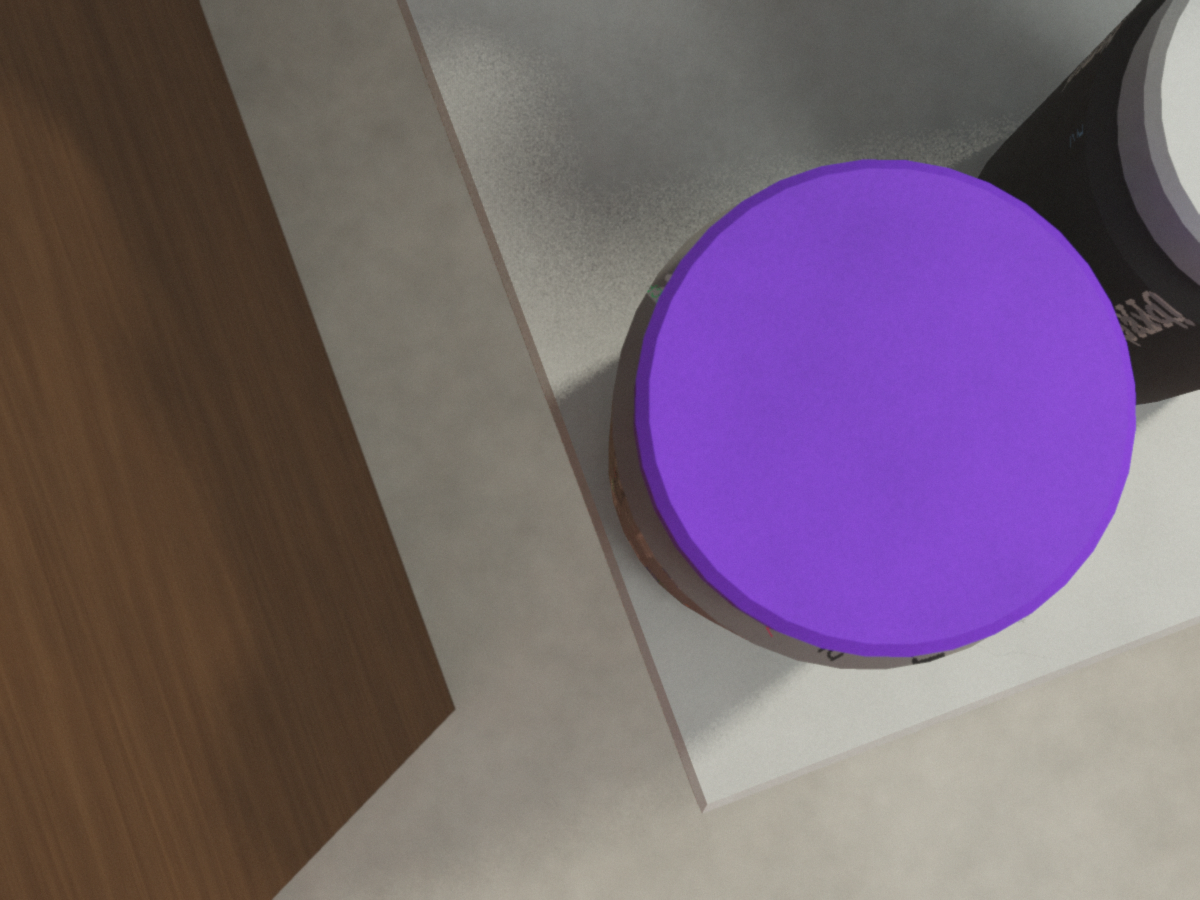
The range from the camera to the spot at pixel x=693, y=339 is two hundred one millimetres.
From the lens, the spot at pixel x=651, y=386 is about two hundred one millimetres away.
Between the spot at pixel x=1100, y=123 and the spot at pixel x=751, y=584, the one lying at greater depth is the spot at pixel x=1100, y=123.
Seen from the camera, the jar seen at x=871, y=416 lies at a depth of two hundred millimetres.
The estimated distance from the jar seen at x=871, y=416 to the spot at pixel x=1060, y=303 is thirty-three millimetres.
The Euclidean distance from the spot at pixel x=1100, y=123 to the spot at pixel x=667, y=560 measures one hundred seven millimetres.
Out of the spot at pixel x=1060, y=303 and the spot at pixel x=699, y=799, closest to the camera is the spot at pixel x=1060, y=303.
